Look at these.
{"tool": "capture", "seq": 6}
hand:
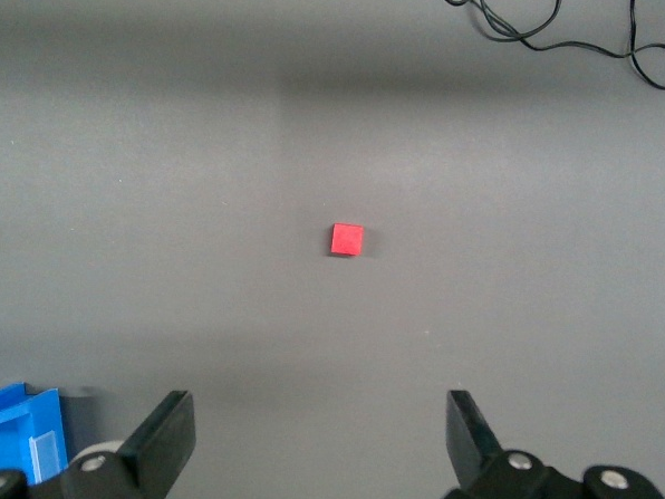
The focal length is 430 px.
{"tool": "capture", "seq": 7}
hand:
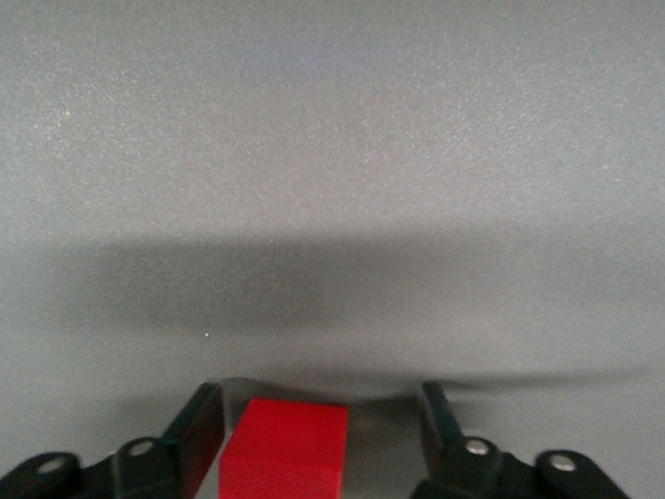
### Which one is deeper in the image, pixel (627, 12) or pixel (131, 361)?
pixel (131, 361)

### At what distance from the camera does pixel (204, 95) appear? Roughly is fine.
141mm

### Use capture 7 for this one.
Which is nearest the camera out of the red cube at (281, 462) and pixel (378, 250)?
the red cube at (281, 462)

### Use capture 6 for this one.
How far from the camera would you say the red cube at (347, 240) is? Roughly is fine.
545mm

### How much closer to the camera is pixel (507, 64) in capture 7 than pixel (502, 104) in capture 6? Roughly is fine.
424mm

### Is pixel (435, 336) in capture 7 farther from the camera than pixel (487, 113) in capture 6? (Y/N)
N

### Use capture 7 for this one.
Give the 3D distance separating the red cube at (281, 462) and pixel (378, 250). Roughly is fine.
71mm

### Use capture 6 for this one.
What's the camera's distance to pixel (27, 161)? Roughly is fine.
574mm

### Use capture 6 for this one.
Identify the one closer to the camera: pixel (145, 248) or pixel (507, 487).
pixel (507, 487)

